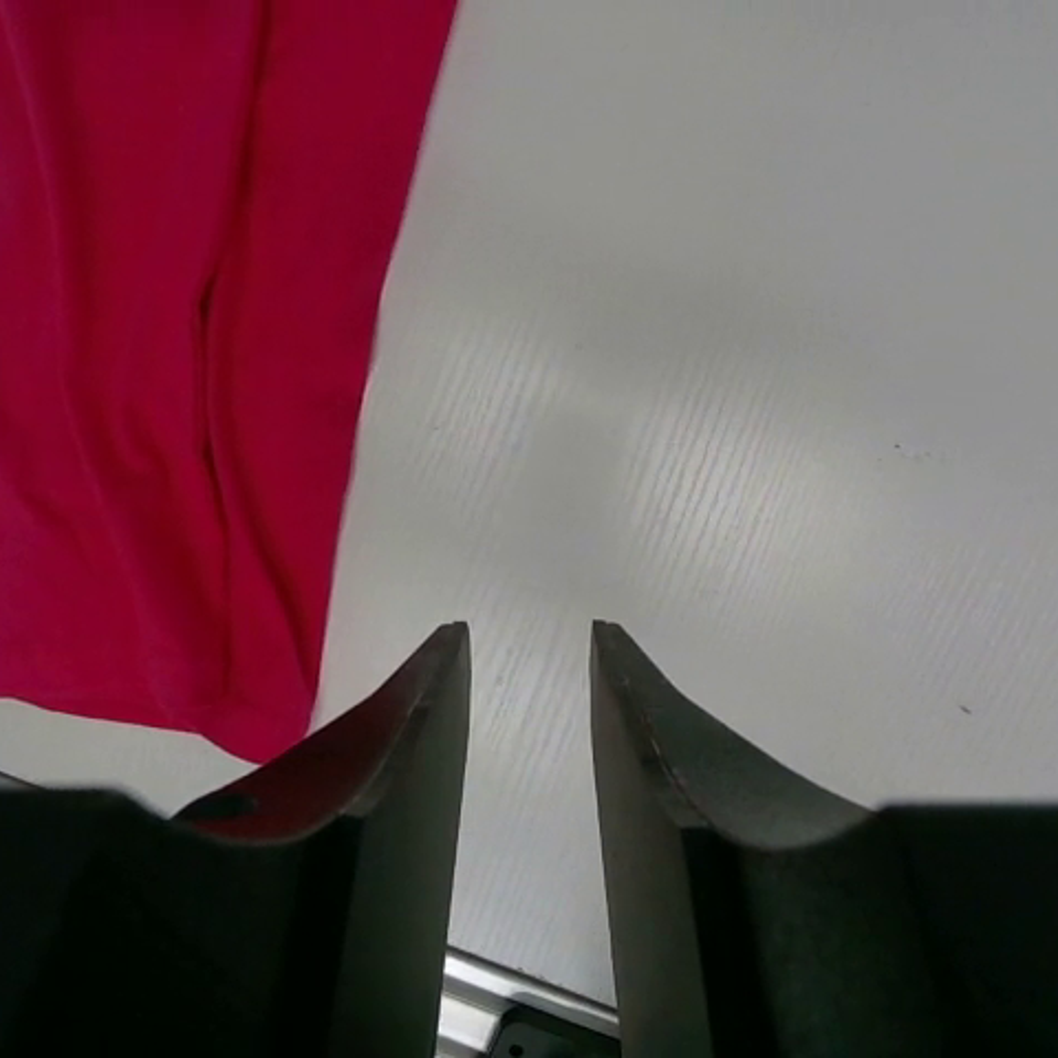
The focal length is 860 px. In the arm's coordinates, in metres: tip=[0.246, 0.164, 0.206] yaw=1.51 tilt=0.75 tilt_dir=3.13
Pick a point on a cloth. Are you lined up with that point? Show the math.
Cloth: at (190, 166)
Going straight down, the gripper lands at: (558, 511)
Error right in the picture ≈ -0.139 m
Error up in the picture ≈ 0.134 m
Picture right, in the arm's axes = (cos(yaw), sin(yaw)) = (cos(1.51), sin(1.51)) = (0.061, 0.998)
Picture up, in the arm's axes = (-sin(yaw), cos(yaw)) = (-0.998, 0.061)
Move = error right × picture right + error up × picture up = -0.139 × (0.061, 0.998) + 0.134 × (-0.998, 0.061) = (-0.142, -0.131) m
Target = tip + move = (0.246, 0.164) + (-0.142, -0.131) = (0.104, 0.033) m
Length of the move = √((-0.142)² + (-0.131)²) = 0.193 m
Lined up (within 0.02 m)? 0.193 ≥ 0.02, so no
